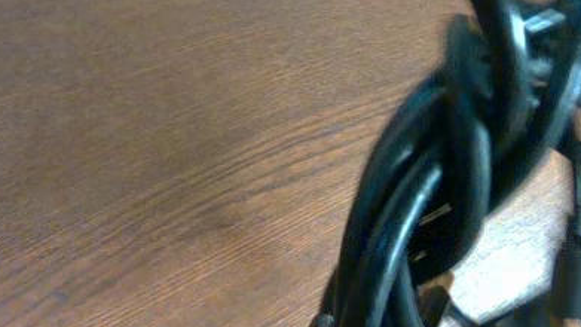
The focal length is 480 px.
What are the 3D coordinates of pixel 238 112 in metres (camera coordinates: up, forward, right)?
(0.033, 0.320, -0.032)

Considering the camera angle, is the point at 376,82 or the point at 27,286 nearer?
the point at 27,286

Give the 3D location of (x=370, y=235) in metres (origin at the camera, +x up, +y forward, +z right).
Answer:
(-0.013, 0.086, 0.015)

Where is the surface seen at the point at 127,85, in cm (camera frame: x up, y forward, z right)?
(4.6, 30.4, -9.6)

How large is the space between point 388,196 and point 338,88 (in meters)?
0.27

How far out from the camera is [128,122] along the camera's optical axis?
0.978 feet

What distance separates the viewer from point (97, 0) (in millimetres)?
314

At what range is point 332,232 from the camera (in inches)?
12.39

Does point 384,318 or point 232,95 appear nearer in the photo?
point 384,318

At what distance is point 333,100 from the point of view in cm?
34.3

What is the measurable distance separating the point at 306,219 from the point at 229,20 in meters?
0.14

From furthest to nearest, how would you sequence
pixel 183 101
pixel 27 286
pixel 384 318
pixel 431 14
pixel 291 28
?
pixel 431 14, pixel 291 28, pixel 183 101, pixel 27 286, pixel 384 318

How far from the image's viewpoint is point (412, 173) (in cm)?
8.7

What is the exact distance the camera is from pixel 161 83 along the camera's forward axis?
12.23 inches

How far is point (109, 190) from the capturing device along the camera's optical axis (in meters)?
0.28

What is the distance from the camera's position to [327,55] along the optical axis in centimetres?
35.2

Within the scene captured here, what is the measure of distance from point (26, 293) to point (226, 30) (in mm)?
193

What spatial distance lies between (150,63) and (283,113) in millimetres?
87

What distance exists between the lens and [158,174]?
0.29 m

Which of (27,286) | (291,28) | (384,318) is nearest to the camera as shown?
(384,318)

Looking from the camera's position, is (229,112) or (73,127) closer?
(73,127)

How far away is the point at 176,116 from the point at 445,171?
0.798 ft

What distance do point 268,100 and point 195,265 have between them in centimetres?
11.6
